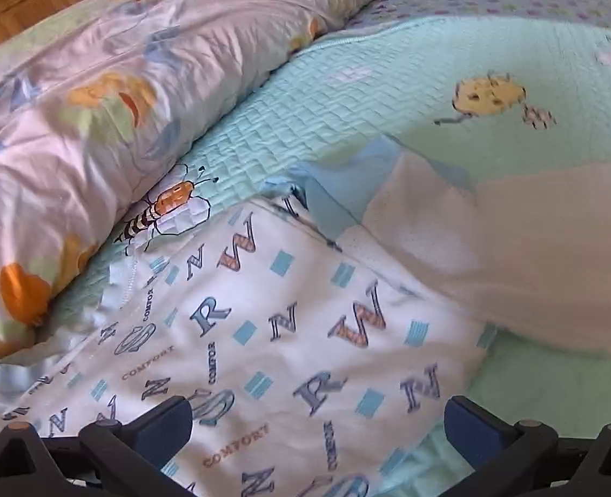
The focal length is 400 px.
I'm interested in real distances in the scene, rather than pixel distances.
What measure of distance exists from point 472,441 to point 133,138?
1.214ft

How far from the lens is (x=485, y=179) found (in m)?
0.265

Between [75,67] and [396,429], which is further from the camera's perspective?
[75,67]

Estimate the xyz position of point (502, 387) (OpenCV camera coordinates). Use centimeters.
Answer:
(8.9, 6.0, 15.8)

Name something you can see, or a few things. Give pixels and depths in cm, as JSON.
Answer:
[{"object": "quilted mint bedspread", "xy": [421, 54], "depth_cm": 48.6}, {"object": "folded white letter-print garment", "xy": [260, 342], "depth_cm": 21.3}, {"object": "glossy floral duvet", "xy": [71, 109], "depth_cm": 31.8}, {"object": "white perforated jacket", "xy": [557, 256], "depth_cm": 19.6}]

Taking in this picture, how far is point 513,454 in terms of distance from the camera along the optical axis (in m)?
0.072

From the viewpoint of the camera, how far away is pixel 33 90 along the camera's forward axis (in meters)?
0.339

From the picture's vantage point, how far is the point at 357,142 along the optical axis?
0.348 metres

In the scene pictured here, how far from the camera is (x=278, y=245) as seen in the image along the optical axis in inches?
9.28

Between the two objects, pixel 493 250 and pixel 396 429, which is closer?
pixel 396 429

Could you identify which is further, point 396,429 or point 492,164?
point 492,164

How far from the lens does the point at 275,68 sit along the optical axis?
57.2cm

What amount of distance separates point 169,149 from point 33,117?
15.3 cm

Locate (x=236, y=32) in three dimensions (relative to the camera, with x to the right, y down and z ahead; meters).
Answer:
(-0.090, -0.287, 0.472)

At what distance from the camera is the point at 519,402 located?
150 millimetres

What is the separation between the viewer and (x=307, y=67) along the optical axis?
21.95 inches

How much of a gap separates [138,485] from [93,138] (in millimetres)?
332

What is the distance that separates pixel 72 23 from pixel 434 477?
0.603 meters
